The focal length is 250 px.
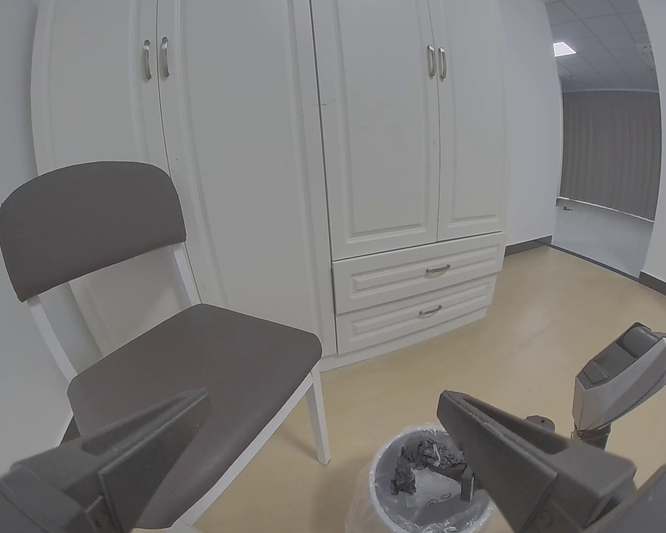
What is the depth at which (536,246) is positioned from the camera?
80.21 inches

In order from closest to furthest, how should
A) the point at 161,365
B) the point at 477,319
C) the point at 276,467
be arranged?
the point at 161,365 < the point at 276,467 < the point at 477,319

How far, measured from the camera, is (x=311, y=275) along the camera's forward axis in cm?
75.3

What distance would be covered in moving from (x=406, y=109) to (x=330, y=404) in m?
0.958

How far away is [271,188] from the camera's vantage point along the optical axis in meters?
0.631

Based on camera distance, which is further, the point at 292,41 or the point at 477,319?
the point at 477,319

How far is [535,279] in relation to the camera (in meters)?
1.469

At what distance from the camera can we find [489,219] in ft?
3.032

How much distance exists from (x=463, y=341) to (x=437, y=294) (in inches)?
10.74

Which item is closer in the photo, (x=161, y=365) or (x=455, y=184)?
(x=161, y=365)

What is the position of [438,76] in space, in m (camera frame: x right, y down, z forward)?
(0.340, -0.603, 0.660)

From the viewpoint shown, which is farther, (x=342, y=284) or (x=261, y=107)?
(x=342, y=284)

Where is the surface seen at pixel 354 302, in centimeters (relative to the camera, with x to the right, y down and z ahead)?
(6.9, 11.8, 82.5)

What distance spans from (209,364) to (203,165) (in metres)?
0.465

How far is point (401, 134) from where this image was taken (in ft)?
2.277

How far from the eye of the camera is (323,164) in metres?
0.652

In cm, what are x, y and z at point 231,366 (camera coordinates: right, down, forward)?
(-16.1, 16.0, 36.7)

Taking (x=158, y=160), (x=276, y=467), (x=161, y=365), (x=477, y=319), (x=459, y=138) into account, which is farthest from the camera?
(x=477, y=319)

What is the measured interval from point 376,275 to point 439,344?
47.9cm

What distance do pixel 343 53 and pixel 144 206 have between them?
628 millimetres

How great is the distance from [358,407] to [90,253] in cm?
83.0

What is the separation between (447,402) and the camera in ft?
0.276

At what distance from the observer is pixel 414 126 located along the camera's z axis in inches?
27.38
